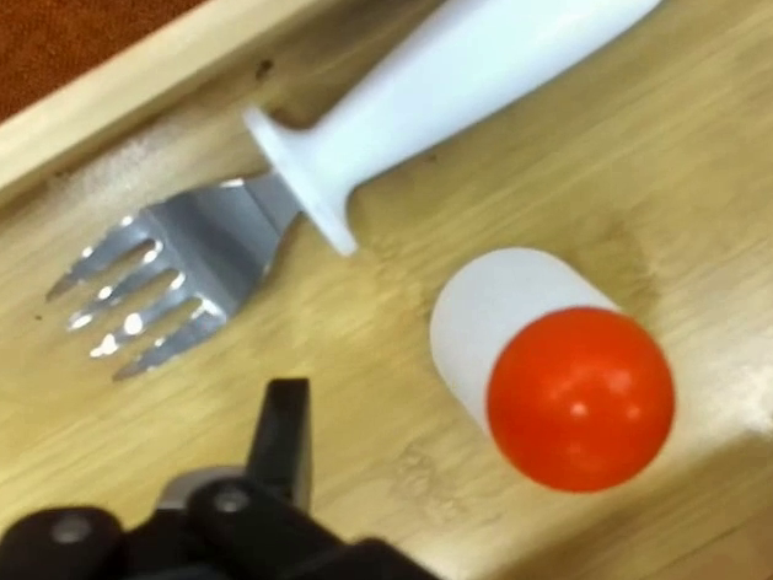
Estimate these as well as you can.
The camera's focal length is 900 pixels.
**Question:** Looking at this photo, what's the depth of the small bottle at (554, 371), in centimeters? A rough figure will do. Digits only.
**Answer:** 13

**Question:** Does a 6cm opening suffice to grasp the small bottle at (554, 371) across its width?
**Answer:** yes

